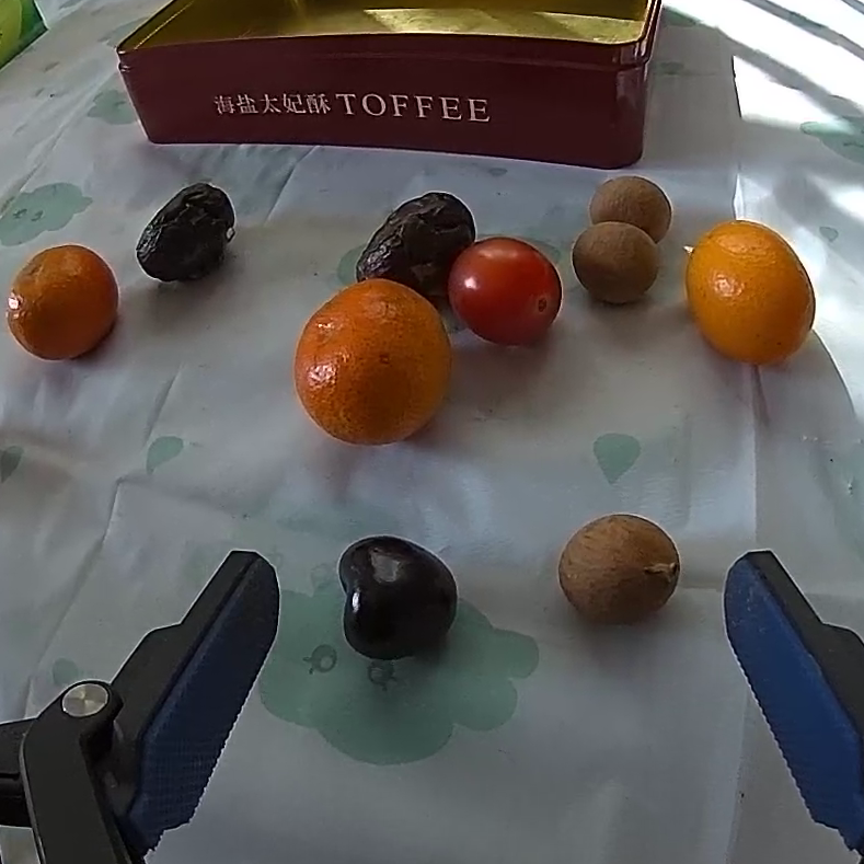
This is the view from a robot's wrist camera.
If the picture were flipped upside down, would the dark glossy round fruit near (399, 611) be above the red tomato near (503, 285)? Yes.
Sweeping your gaze up the frame from its lower edge, which would you notice first, the red tomato near (503, 285) or the dark glossy round fruit near (399, 611)? The dark glossy round fruit.
